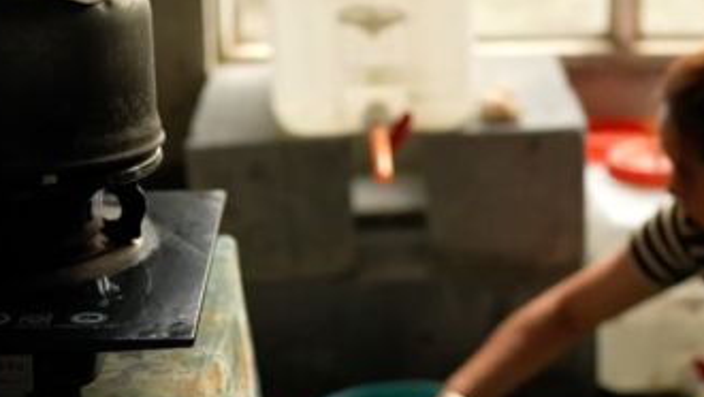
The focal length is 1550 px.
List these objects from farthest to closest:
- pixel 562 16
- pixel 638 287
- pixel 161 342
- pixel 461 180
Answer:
pixel 562 16 > pixel 461 180 > pixel 638 287 > pixel 161 342

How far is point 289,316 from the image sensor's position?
335 cm

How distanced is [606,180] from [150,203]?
1567 mm

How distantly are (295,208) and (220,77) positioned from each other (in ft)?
1.56

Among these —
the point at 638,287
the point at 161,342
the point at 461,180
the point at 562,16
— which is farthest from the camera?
the point at 562,16

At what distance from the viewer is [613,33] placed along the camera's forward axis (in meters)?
3.69

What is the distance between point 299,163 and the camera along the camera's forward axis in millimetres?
3241

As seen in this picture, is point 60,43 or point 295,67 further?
point 295,67

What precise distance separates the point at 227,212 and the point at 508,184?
596 mm

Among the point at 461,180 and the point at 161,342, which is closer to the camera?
the point at 161,342

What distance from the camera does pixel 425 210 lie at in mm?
3324

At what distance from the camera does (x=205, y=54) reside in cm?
357

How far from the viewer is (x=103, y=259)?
177 centimetres

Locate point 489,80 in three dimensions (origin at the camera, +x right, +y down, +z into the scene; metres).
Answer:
(0.31, -0.27, 3.50)

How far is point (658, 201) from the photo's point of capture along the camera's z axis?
3290mm

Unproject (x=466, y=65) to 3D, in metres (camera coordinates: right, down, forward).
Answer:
(0.24, -0.28, 3.29)

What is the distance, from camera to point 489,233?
10.7 feet

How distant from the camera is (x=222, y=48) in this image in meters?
3.72

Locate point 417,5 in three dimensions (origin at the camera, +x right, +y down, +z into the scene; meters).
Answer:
(0.14, -0.40, 3.25)

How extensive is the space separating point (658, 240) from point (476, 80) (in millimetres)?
1031

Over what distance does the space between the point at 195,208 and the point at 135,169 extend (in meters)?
0.33

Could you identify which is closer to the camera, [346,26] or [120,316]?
[120,316]

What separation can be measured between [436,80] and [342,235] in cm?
39
